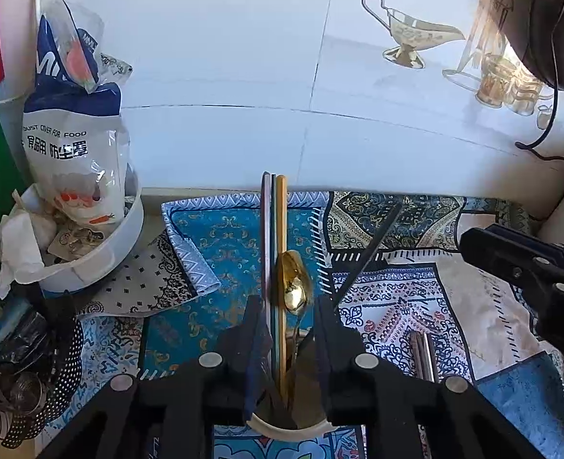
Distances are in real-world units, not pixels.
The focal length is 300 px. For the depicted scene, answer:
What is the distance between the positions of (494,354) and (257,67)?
1.571ft

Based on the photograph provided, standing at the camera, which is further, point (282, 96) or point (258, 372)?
point (282, 96)

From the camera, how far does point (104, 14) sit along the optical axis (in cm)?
21.3

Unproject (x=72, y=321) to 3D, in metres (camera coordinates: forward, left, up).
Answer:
(0.236, 0.215, -0.094)

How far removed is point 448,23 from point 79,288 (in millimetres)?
500

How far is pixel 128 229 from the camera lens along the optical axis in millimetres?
284

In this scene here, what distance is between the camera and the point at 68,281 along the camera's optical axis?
0.784ft

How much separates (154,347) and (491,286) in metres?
0.493

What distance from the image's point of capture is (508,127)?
0.329m

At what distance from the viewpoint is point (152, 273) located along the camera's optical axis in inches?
13.40

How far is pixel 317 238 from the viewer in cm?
42.5

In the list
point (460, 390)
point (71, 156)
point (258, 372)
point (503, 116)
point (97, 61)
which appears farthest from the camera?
point (503, 116)

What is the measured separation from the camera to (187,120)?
32.7 centimetres

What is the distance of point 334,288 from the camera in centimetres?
36.9

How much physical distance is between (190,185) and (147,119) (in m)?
0.114

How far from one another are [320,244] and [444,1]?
0.361 metres

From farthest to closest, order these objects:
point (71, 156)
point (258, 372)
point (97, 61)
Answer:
point (71, 156)
point (97, 61)
point (258, 372)

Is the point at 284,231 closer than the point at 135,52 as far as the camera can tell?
Yes

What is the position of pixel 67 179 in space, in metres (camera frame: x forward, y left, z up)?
(0.226, 0.206, 0.047)

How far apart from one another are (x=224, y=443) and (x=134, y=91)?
0.392m

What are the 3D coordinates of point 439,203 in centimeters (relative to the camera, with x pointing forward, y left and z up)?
(42.0, -24.8, 4.1)

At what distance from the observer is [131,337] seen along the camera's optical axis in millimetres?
292
